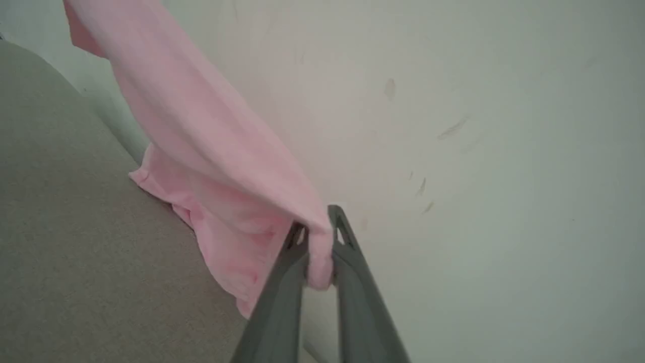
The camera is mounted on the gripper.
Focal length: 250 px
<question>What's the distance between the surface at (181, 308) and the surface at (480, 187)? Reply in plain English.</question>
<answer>As the crow flies, the surface at (181, 308) to the surface at (480, 187) is 0.301 meters.</answer>
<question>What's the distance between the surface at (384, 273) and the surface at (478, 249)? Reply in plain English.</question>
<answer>As the crow flies, the surface at (384, 273) to the surface at (478, 249) is 0.103 meters.</answer>
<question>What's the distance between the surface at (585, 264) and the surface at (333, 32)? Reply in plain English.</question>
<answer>As the crow flies, the surface at (585, 264) to the surface at (333, 32) is 0.283 meters.</answer>
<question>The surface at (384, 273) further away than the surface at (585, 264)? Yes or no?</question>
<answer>Yes.</answer>
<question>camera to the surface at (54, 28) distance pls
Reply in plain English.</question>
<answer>Along the camera's viewing axis, the surface at (54, 28) is 0.521 meters out.</answer>
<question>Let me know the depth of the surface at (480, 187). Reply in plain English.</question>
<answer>The surface at (480, 187) is at a depth of 0.205 meters.</answer>
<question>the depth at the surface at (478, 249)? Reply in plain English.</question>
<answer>The surface at (478, 249) lies at roughly 0.222 meters from the camera.</answer>
